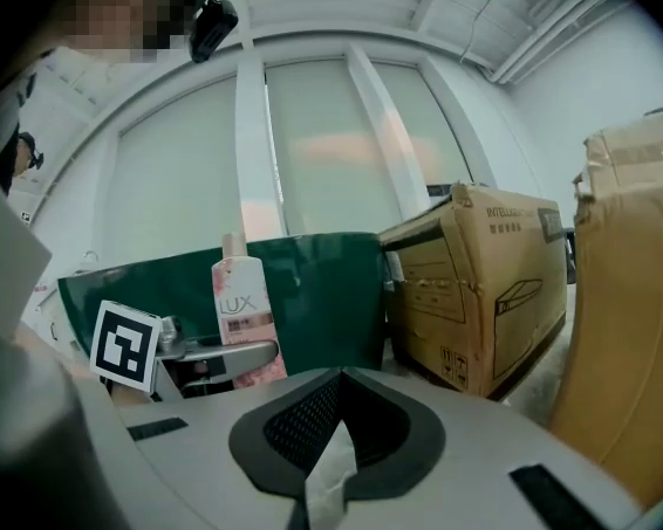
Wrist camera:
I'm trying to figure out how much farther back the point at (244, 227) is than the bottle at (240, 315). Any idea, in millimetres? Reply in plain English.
The point at (244, 227) is farther by 710 mm.

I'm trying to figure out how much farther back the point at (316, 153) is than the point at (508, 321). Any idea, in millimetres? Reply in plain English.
The point at (316, 153) is farther by 813 mm.

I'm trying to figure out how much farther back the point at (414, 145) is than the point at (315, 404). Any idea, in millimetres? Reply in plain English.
The point at (414, 145) is farther by 1079 mm.

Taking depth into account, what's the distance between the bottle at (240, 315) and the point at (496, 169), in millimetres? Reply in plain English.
They're about 1894 mm apart.

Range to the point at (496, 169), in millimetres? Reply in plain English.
Maybe 1025 mm.

